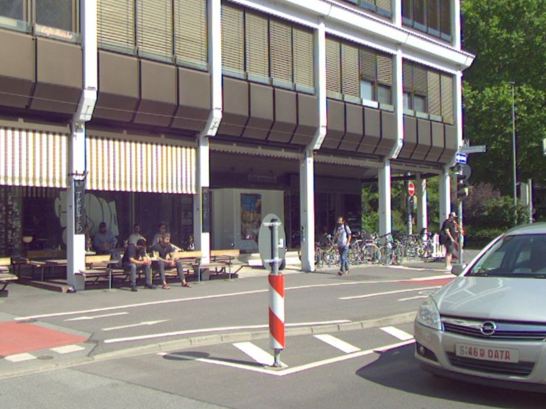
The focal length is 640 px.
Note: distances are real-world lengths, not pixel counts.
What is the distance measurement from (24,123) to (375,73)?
1348 centimetres

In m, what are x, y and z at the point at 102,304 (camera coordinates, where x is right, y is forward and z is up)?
(-3.16, 11.50, -1.80)

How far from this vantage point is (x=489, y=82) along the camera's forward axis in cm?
8553

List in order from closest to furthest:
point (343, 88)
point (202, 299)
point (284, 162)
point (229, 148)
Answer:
point (202, 299) → point (229, 148) → point (343, 88) → point (284, 162)

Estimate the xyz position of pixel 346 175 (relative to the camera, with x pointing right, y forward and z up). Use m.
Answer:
(2.85, 26.76, 1.12)

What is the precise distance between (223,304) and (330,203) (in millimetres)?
22710

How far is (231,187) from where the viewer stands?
22.0 m

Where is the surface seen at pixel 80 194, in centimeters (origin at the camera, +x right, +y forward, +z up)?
(-428, 1372, 21)

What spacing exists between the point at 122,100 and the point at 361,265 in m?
11.2

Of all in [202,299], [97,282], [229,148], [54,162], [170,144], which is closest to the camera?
[202,299]

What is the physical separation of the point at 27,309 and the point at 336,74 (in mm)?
13357

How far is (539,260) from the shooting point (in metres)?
7.64

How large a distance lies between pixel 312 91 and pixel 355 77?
102 inches

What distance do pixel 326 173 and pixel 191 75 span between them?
10.9 meters

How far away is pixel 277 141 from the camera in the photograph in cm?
1934

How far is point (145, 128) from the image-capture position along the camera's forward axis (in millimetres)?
15699

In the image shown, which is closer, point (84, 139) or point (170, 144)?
point (84, 139)

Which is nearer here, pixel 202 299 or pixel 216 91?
pixel 202 299

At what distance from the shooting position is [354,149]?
878 inches

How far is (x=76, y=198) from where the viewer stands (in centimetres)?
1364

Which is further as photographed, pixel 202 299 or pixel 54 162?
pixel 54 162

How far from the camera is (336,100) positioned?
2065 cm

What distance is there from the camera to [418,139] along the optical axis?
24803 millimetres
